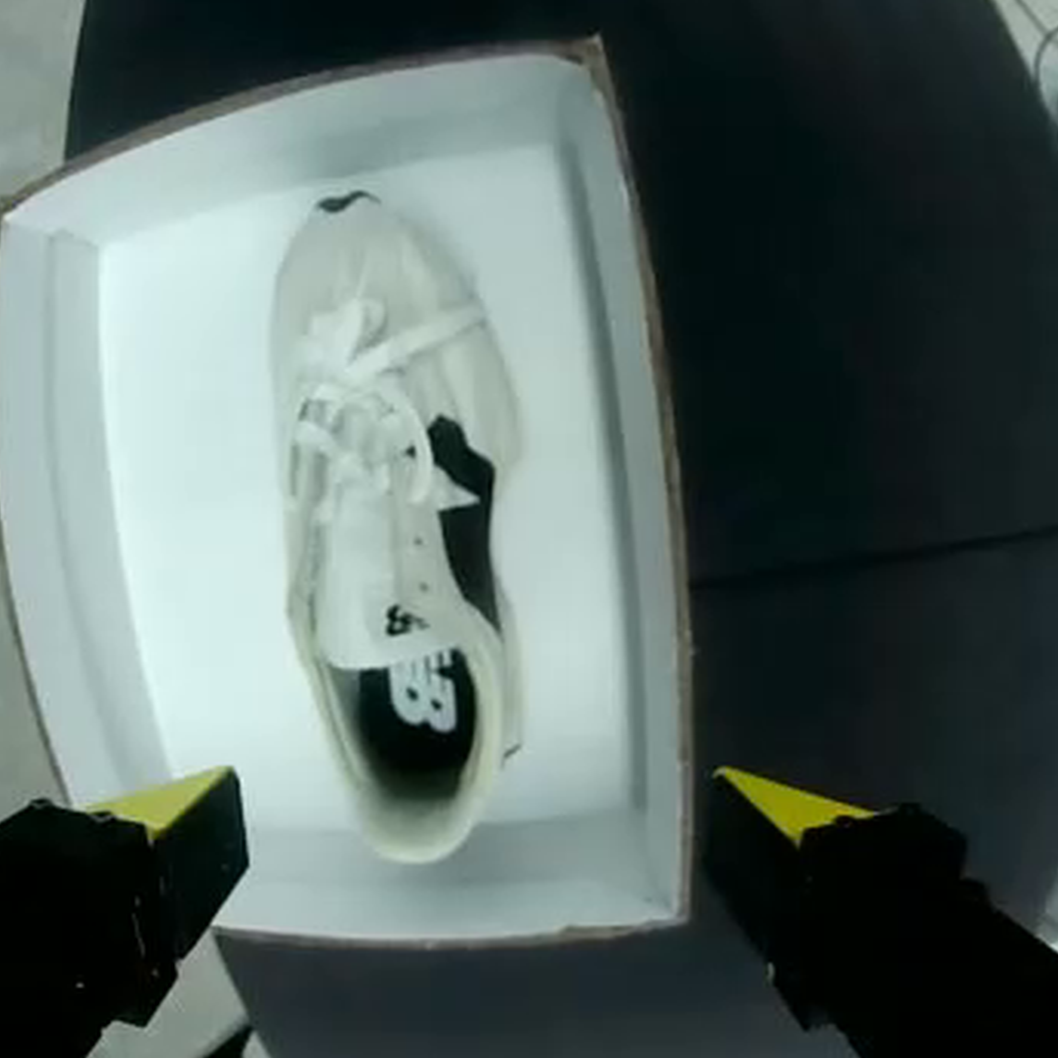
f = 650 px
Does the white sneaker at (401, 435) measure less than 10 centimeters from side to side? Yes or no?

Yes.

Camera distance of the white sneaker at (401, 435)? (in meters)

About 0.243 meters from the camera.

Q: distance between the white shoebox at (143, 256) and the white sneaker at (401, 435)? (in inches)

Around 8.8 inches, point to point.

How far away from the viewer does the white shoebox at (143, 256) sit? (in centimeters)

Around 31.7 centimeters.

